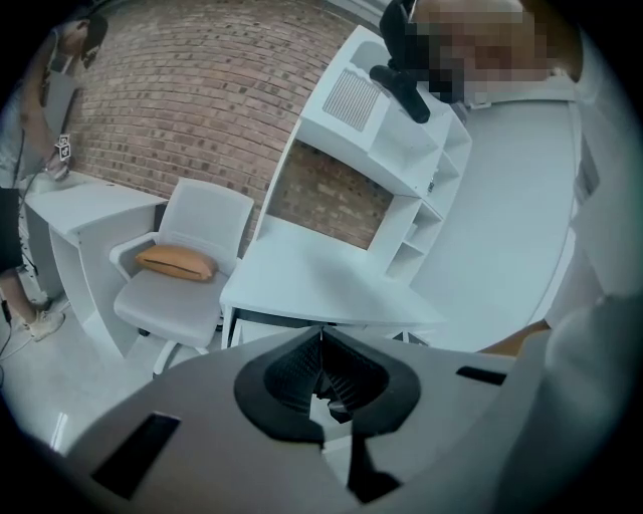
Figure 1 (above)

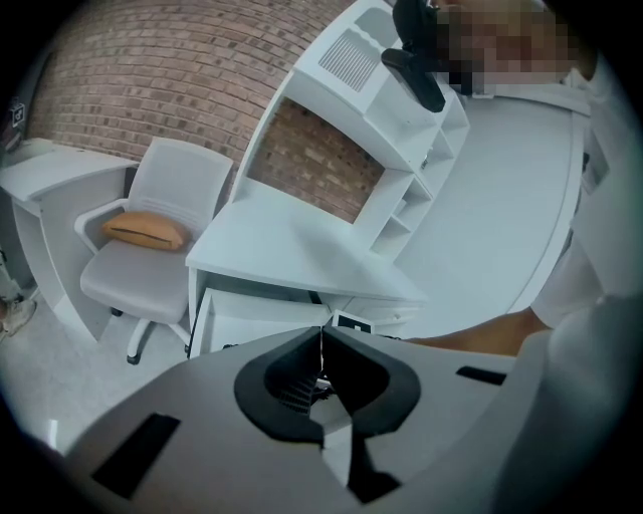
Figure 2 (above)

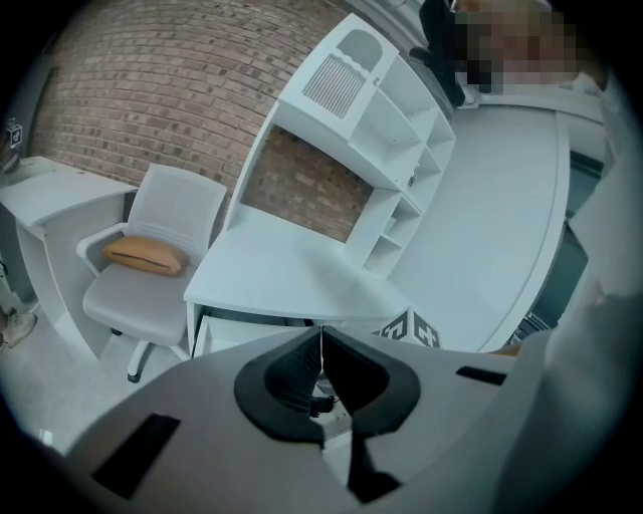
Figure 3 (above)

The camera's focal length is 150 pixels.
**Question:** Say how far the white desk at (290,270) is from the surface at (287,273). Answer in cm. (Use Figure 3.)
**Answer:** 2.8 cm

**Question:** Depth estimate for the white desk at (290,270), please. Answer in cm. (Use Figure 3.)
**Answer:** 49.4 cm

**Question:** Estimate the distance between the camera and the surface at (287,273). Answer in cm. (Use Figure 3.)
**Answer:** 46.8 cm

